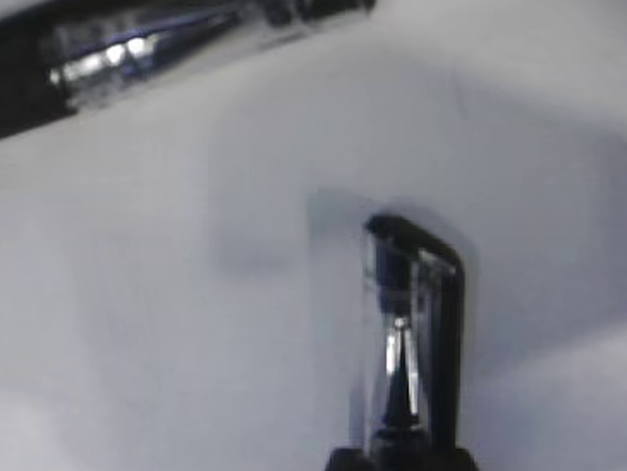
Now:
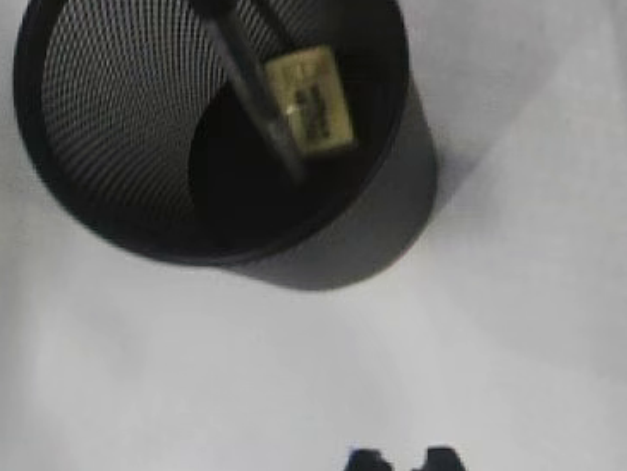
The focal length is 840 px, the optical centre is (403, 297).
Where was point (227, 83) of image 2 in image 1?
out of view
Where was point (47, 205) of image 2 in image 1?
out of view
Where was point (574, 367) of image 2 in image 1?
out of view
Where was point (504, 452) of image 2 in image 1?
out of view
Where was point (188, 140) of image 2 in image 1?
out of view
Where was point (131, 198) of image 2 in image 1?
out of view
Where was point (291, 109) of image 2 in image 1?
out of view
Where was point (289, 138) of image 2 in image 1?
out of view
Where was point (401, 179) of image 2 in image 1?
out of view
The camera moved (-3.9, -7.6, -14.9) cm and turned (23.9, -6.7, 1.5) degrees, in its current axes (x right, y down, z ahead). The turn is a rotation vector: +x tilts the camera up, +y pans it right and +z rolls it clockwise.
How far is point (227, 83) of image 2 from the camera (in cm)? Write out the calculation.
In image 1: out of view, so can't triangulate
Estimated depth ≈ 27.0 cm
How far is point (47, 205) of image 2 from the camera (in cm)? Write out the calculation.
In image 1: out of view, so can't triangulate
Estimated depth ≈ 28.4 cm
